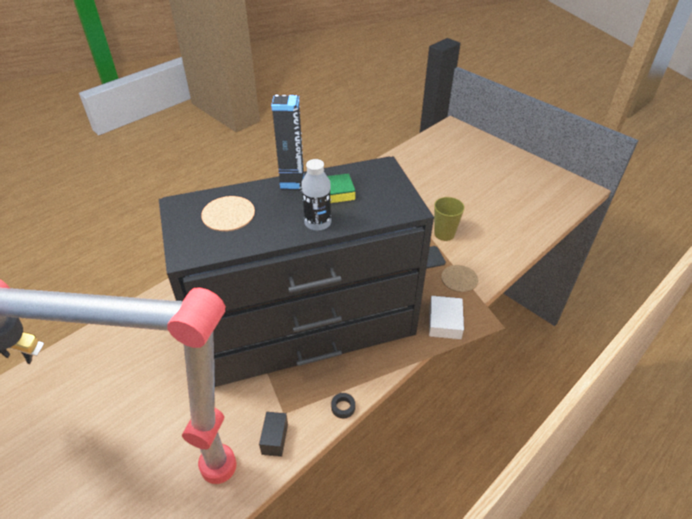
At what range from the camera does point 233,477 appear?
108.3 centimetres

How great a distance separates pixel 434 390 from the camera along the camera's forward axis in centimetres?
201.9

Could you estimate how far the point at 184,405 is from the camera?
47.11 inches

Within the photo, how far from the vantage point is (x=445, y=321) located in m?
1.315

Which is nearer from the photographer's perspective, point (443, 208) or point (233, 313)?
point (233, 313)

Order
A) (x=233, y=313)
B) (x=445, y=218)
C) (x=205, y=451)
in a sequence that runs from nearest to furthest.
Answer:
(x=205, y=451) → (x=233, y=313) → (x=445, y=218)

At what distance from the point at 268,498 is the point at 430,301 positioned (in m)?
0.628

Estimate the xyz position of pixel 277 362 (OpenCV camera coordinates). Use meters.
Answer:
(-0.155, 0.233, 1.217)

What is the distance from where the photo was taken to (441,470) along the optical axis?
5.918 feet

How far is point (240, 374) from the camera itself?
47.51 inches

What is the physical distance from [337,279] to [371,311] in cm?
19.1

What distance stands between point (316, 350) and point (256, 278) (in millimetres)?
293

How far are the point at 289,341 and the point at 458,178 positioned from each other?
911mm

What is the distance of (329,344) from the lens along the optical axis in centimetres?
123.1

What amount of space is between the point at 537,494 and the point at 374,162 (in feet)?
4.093

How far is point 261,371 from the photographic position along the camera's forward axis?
1.222m

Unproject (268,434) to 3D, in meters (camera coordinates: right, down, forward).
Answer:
(-0.157, 0.356, 1.097)

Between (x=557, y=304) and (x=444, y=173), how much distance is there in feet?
2.555

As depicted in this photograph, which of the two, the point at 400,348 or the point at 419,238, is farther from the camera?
the point at 400,348

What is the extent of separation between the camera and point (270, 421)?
1117 mm

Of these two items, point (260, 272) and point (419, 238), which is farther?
point (419, 238)

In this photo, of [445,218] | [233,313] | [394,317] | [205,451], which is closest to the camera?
[205,451]

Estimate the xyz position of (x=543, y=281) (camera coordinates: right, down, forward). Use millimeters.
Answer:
(790, 88, 2155)
